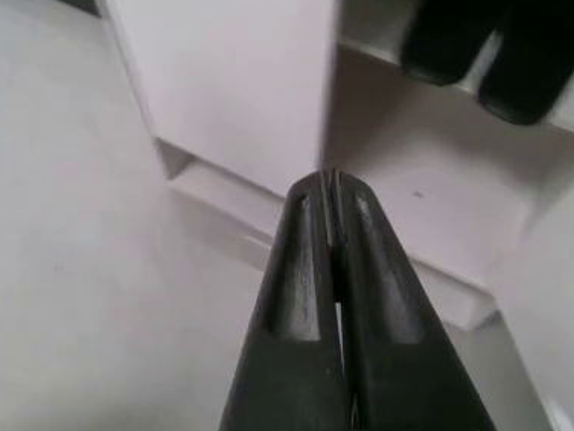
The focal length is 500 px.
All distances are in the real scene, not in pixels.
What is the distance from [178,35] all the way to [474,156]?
0.48 meters

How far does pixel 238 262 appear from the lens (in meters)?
0.85

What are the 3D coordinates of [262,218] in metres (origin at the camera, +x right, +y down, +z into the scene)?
(-0.043, 0.005, 0.871)

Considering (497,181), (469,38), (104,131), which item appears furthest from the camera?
(104,131)

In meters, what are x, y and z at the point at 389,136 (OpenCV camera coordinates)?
(0.160, -0.125, 0.790)

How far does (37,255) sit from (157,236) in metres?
0.21

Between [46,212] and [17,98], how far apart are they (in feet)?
1.01

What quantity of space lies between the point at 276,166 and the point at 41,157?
607mm

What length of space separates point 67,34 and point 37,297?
0.61 meters

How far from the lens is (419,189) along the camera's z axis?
2.435ft

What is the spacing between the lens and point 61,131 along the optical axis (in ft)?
3.32

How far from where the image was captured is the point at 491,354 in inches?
30.20

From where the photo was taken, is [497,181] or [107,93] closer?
[497,181]

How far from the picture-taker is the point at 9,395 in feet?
2.59

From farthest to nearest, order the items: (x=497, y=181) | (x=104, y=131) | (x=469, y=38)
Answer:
(x=104, y=131) > (x=497, y=181) > (x=469, y=38)

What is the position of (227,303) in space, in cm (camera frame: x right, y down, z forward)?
(-9.9, 14.6, 82.8)

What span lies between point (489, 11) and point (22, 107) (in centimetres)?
93.1

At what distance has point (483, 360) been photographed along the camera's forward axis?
0.77m

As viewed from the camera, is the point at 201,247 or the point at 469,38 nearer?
the point at 469,38

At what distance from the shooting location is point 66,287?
0.86m

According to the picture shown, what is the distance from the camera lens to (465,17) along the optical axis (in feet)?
1.72

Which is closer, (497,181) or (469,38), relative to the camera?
(469,38)

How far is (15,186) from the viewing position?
0.95 metres
